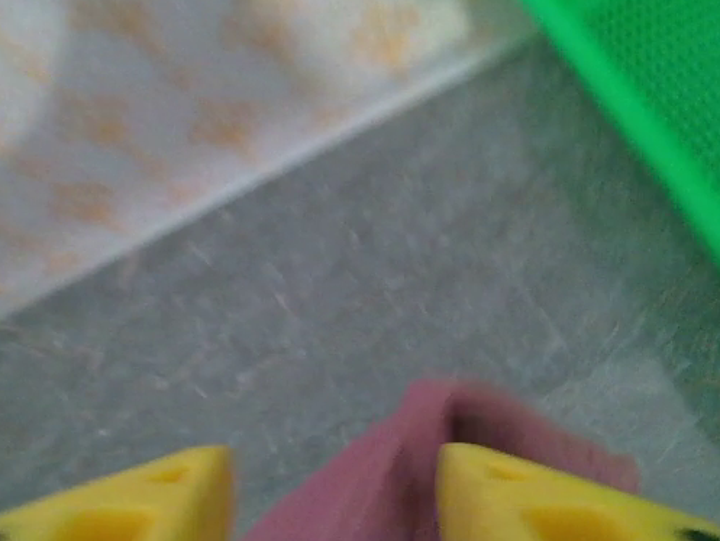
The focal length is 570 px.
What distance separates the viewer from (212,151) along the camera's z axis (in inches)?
18.28

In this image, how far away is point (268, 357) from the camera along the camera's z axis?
1.273ft

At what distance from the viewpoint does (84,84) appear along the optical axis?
14.91 inches

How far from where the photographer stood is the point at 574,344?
32.2 cm

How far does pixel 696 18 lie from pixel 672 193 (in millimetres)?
204

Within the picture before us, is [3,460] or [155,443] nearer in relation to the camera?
[155,443]

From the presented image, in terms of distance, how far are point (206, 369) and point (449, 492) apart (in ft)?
1.115

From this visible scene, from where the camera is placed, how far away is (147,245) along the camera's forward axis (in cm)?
47.1

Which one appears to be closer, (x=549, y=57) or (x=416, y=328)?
(x=416, y=328)

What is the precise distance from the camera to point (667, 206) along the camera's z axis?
1.094ft

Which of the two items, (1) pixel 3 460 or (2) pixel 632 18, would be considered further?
(1) pixel 3 460

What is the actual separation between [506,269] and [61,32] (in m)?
0.316

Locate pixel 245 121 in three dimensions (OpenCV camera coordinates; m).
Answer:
(-0.092, -0.120, 0.448)

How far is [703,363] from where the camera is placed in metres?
0.297

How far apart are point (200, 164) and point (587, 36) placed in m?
0.313

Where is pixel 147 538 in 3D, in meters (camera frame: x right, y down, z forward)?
(-0.024, 0.030, 0.063)

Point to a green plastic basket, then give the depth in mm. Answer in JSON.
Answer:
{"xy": [677, 73], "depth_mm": 361}

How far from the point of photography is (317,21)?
393 millimetres
